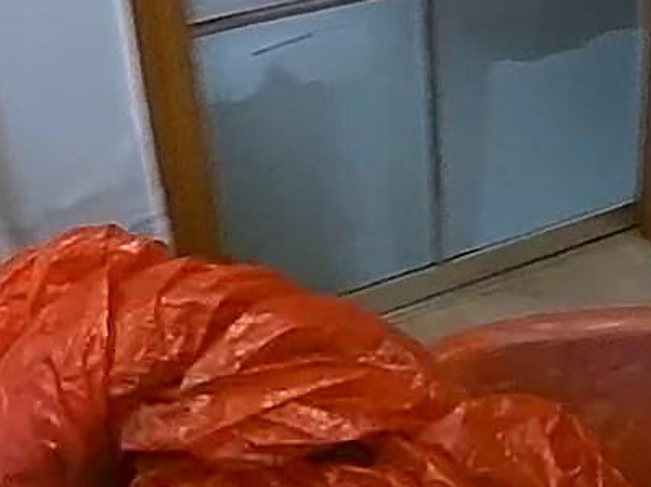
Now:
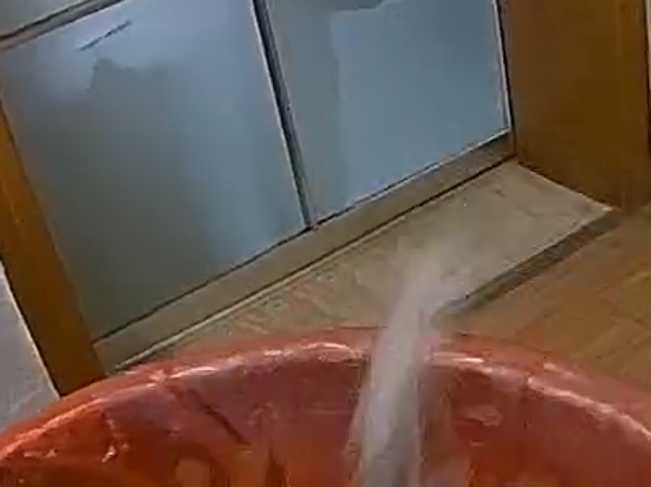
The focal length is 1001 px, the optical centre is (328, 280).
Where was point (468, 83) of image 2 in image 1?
[604, 149]
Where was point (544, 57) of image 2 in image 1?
out of view
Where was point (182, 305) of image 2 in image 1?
hidden
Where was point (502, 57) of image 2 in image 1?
[640, 128]
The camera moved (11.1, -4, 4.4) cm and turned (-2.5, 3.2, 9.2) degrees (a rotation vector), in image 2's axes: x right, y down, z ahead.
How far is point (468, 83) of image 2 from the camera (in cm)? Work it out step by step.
Match in image 1: (604, 149)
Lens distortion: too large to triangulate
Estimated depth ≈ 176.9 cm
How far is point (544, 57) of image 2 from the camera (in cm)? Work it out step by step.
Match in image 1: out of view, so can't triangulate
Estimated depth ≈ 167.0 cm
